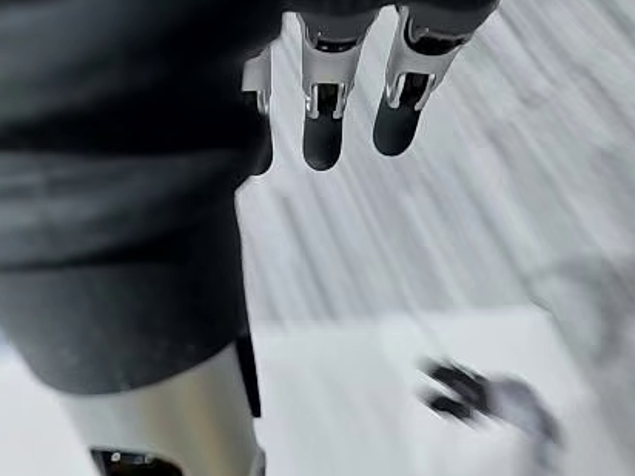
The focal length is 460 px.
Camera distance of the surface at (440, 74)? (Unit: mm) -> About 144 mm.
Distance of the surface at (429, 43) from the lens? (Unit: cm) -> About 12.5 cm.
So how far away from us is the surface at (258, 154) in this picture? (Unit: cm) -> About 6.4 cm.
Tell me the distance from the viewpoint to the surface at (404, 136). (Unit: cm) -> About 17.6 cm.
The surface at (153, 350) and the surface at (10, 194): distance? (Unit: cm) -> About 2.5 cm.
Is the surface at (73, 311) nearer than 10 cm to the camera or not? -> Yes.
